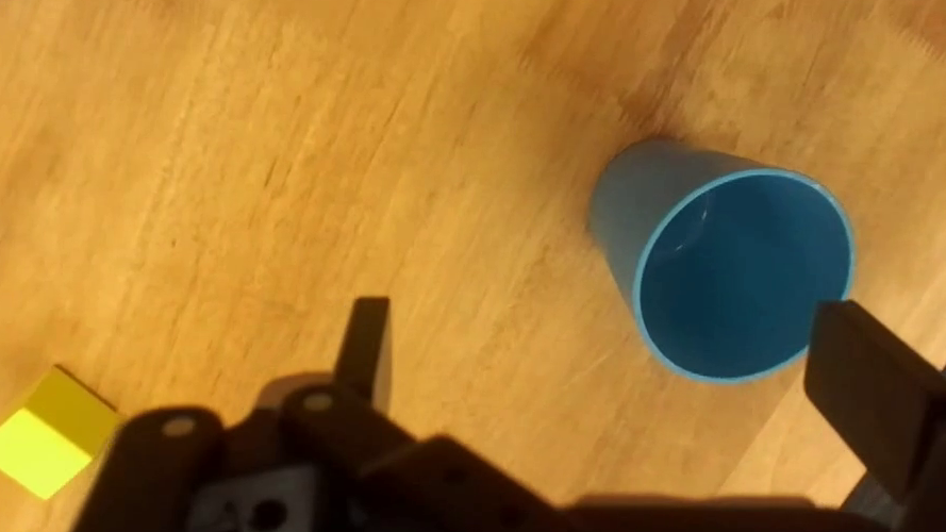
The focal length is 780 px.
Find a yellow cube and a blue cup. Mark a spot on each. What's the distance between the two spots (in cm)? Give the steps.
Yellow cube: pixel (48, 439), depth: about 30.4 cm
Blue cup: pixel (719, 229), depth: about 33.1 cm
Gap across the image: about 28.3 cm
Depth gap = 33.1 - 30.4 = 2.7 cm
Straight-line distance = sqrt(gap across the image^2 + depth gap^2) = sqrt(28.3^2 + 2.7^2) = 28.4 cm
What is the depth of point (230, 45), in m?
0.289
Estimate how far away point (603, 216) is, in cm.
30.3
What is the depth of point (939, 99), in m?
0.338
